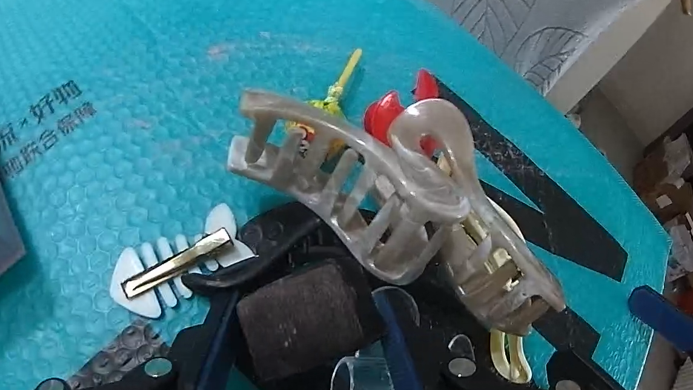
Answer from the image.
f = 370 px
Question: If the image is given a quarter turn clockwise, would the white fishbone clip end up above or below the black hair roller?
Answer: above

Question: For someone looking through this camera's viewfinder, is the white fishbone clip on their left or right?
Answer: left

